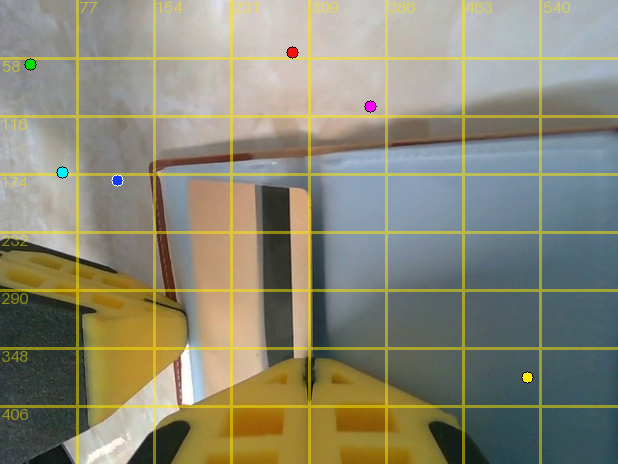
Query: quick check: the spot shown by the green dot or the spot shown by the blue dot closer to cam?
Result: The spot shown by the blue dot is in front.
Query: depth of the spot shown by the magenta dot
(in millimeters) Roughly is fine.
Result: The camera is 87 mm from the spot shown by the magenta dot.
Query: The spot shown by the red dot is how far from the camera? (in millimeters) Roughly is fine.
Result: Close to 98 mm.
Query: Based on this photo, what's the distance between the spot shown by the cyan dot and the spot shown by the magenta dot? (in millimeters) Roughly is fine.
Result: About 198 mm.
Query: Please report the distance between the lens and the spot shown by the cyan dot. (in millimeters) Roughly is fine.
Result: Approximately 212 mm.
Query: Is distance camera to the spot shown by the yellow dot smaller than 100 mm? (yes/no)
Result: Yes.
